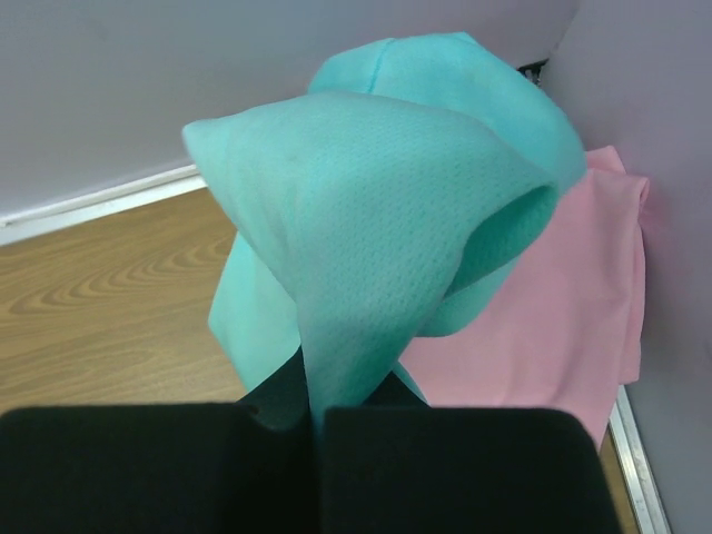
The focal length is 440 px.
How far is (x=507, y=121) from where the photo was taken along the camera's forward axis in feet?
0.50

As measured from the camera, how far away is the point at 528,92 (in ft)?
0.50

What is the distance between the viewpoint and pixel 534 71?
1.275 feet

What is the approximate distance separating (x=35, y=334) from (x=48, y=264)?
6.7 cm

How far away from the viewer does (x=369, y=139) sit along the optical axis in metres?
0.10

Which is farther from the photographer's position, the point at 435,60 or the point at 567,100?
the point at 567,100

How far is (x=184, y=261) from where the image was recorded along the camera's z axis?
1.297ft

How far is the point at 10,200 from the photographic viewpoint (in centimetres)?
38.6

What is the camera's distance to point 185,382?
0.39m

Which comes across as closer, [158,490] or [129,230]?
[158,490]

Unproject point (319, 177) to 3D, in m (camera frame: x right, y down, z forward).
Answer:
(-0.009, -0.021, 0.100)

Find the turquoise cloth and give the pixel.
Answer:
(378, 233)

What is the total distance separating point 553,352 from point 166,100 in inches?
12.42

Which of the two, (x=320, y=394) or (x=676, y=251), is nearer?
(x=320, y=394)

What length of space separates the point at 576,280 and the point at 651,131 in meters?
0.10

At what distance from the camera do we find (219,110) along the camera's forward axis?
32.5 centimetres

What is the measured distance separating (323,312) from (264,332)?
11.0cm

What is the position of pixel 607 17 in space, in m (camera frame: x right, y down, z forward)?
(0.165, -0.167, 0.286)
